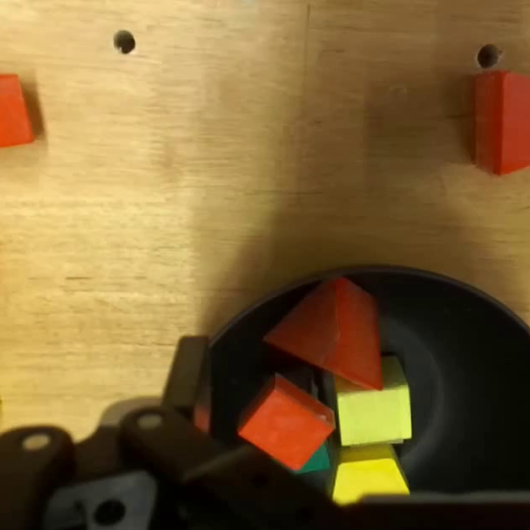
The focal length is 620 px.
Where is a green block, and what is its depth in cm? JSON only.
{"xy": [317, 458], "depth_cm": 29.0}
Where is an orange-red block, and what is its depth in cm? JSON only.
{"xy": [286, 424], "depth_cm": 26.4}
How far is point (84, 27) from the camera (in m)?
0.269
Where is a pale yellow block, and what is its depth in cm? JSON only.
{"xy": [375, 416], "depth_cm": 28.9}
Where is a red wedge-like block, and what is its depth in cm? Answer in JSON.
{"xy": [338, 332], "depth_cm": 26.5}
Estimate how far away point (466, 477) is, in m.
0.311
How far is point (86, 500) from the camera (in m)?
0.109
